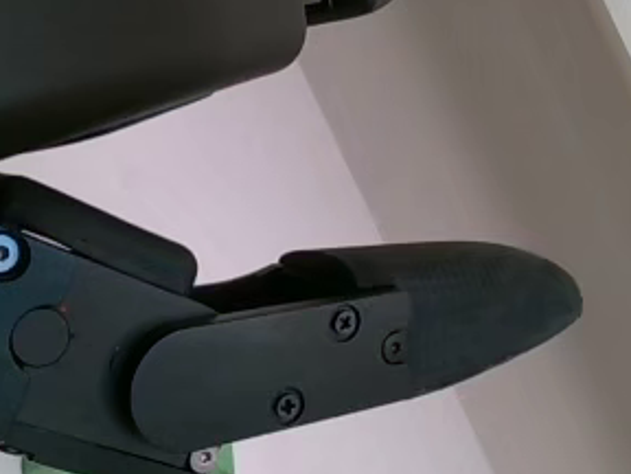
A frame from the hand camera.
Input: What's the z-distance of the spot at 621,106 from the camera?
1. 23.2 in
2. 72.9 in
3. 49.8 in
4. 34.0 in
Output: 1
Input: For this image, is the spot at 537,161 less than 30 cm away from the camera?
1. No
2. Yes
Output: 1
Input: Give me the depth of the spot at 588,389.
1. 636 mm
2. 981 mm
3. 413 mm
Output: 1
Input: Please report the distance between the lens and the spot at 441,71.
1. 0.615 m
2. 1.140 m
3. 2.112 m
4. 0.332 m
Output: 1
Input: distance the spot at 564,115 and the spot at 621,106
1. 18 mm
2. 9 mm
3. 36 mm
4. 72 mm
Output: 3
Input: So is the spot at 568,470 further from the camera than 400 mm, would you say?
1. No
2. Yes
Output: 2
